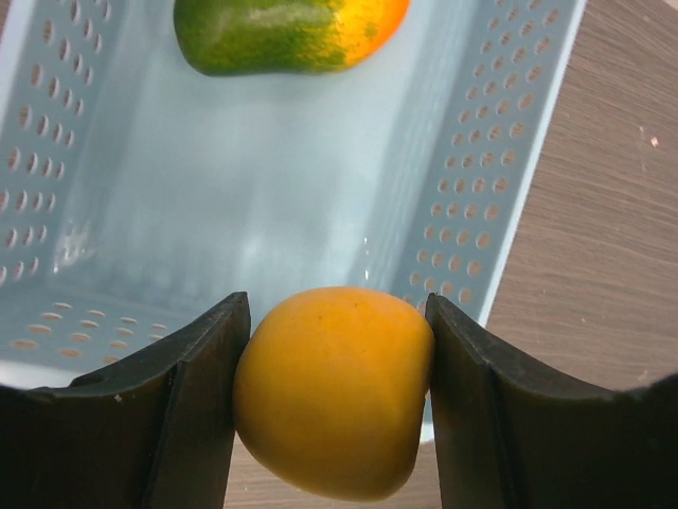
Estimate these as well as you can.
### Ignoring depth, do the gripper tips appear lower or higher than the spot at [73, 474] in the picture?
higher

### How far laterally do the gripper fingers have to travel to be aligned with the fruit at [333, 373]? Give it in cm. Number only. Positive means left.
-0.1

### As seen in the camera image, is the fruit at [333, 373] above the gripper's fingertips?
no

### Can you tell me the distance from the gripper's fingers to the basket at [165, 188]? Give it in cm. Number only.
12.6

